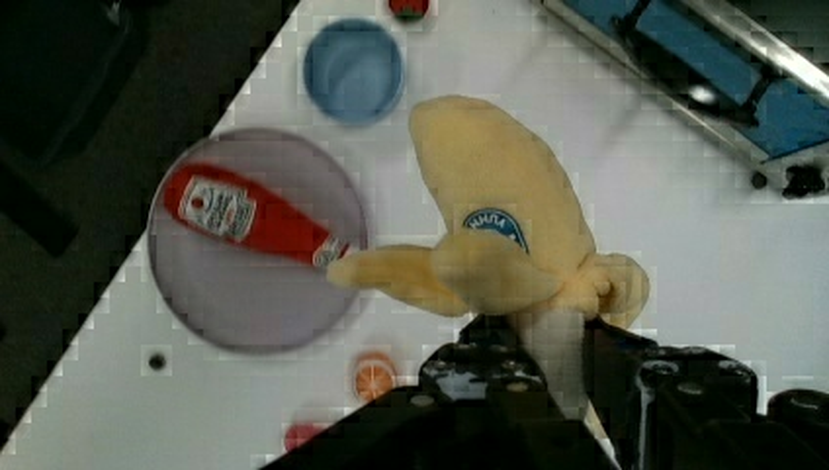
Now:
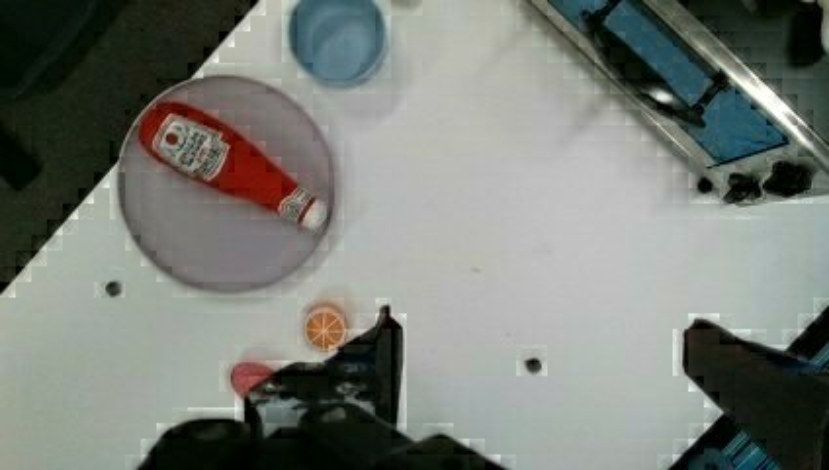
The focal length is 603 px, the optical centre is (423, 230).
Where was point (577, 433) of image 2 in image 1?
hidden
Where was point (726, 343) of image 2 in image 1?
on the gripper
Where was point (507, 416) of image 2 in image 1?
hidden
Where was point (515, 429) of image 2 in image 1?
hidden
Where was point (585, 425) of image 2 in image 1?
hidden
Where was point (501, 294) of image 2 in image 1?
hidden
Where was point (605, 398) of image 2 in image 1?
hidden
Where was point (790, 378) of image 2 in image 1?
on the gripper
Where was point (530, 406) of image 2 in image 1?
hidden
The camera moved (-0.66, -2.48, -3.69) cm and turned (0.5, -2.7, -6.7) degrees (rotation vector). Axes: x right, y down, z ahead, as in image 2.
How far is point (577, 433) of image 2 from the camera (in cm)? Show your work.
In image 1: hidden, so can't triangulate
Depth by eye ≈ 63.3 cm
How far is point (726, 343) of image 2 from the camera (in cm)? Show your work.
In image 1: it moves with the camera, so can't triangulate
Depth by eye ≈ 15.1 cm
